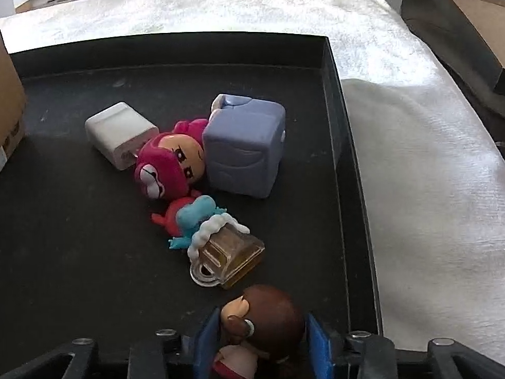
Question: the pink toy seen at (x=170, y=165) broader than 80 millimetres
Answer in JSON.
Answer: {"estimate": false}

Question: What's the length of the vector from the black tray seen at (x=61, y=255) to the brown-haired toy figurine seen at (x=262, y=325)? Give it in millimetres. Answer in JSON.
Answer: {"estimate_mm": 121}

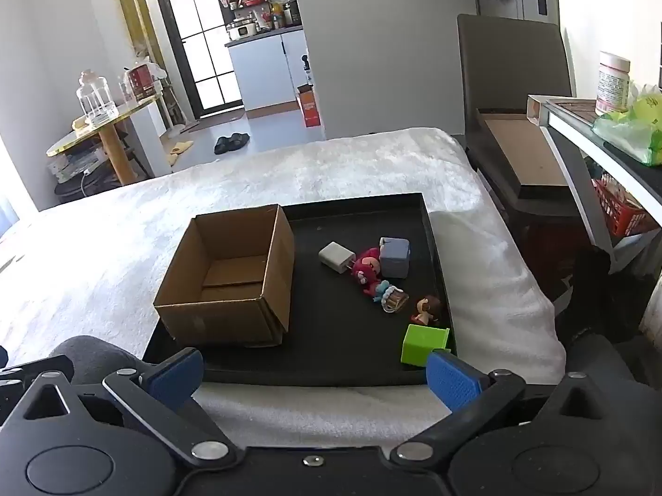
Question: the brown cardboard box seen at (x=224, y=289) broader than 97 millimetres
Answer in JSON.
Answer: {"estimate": true}

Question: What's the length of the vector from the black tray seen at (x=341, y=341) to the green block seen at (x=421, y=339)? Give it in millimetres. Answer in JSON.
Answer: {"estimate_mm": 103}

